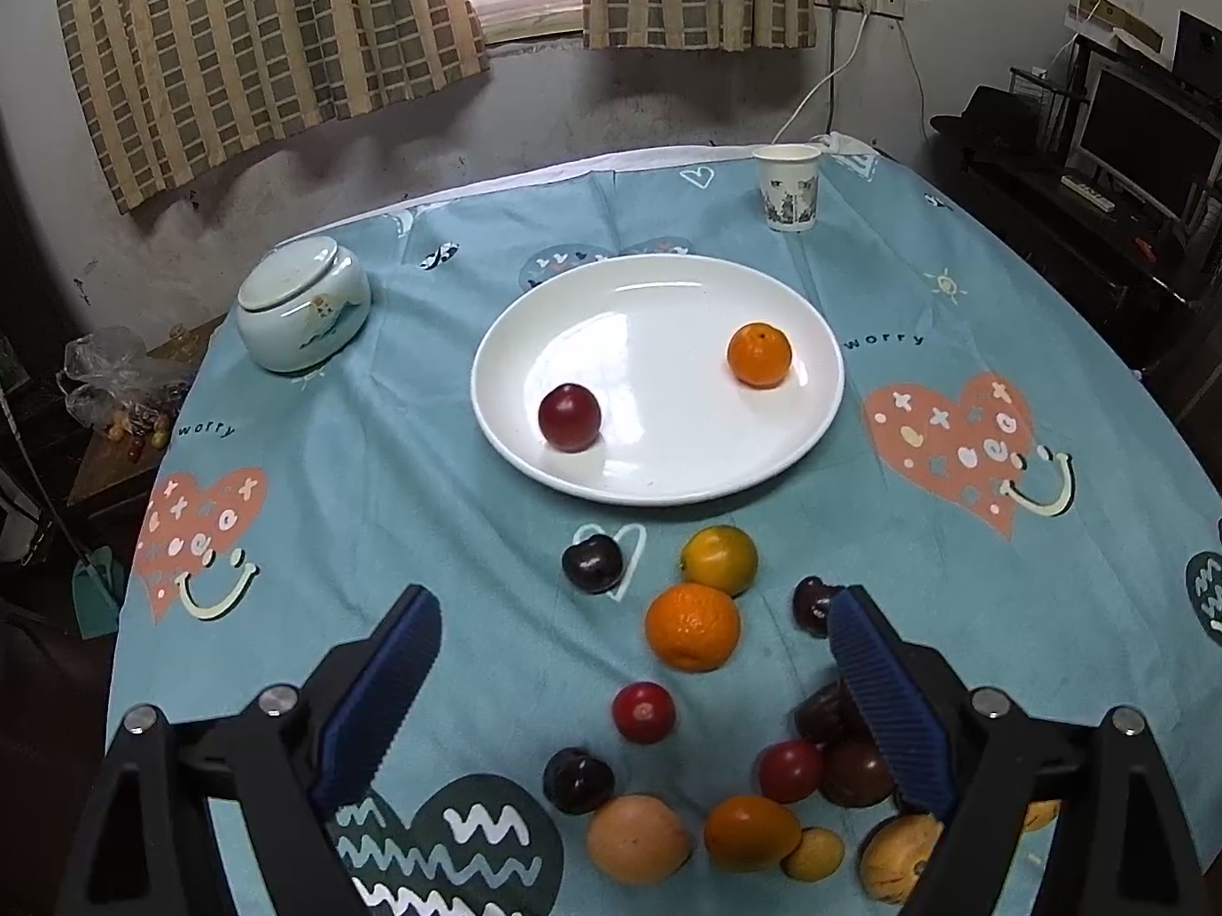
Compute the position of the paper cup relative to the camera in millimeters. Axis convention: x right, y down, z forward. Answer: (151, -264, 467)
